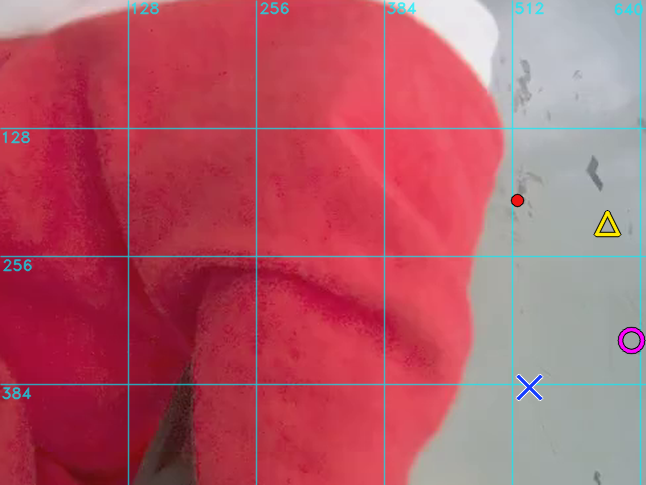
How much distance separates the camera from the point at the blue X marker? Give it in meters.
1.07 metres
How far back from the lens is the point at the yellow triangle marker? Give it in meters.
1.37 metres
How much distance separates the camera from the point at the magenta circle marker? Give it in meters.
1.30 metres
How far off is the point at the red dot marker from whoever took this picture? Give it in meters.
1.21 metres
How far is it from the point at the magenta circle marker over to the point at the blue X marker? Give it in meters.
0.34 metres
